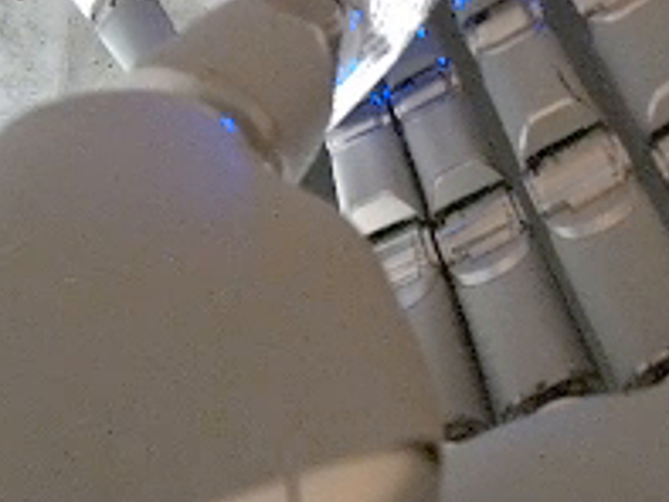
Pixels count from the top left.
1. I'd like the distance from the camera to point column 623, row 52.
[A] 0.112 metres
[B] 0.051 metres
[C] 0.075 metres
A
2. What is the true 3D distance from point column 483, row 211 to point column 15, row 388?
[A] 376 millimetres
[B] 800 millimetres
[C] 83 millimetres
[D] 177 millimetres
C
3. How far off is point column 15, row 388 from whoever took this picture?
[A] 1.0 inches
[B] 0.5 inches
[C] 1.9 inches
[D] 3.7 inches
C
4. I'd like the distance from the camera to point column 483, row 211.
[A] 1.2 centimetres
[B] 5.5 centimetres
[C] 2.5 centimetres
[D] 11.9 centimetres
D
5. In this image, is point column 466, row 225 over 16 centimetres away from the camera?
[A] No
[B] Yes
A
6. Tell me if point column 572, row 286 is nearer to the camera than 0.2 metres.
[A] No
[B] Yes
B
